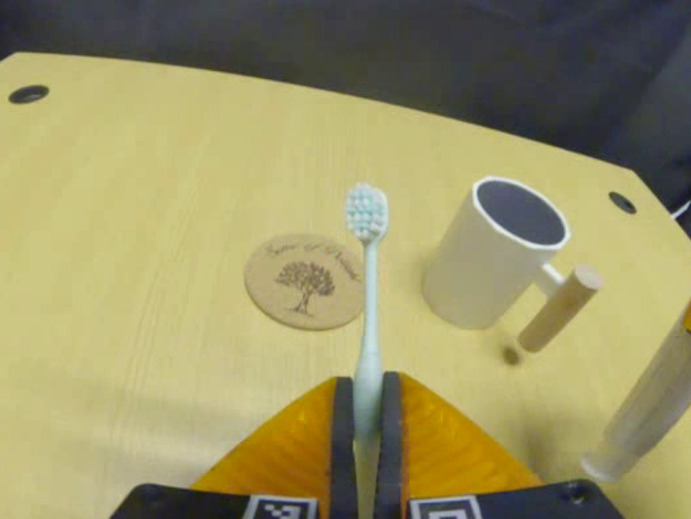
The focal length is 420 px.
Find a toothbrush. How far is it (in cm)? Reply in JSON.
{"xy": [363, 203], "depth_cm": 16.3}
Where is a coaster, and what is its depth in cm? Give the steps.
Location: (306, 286)
Endpoints: (245, 281), (362, 281)
Size in the image = 362 - 245 = 117 px
Actual size ≈ 9.6 cm
Depth = focal length · actual size / size in the image = 420 · 9.6 / 117 = 34.5 cm
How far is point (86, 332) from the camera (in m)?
0.234
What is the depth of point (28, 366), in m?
0.195
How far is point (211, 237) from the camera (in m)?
0.347
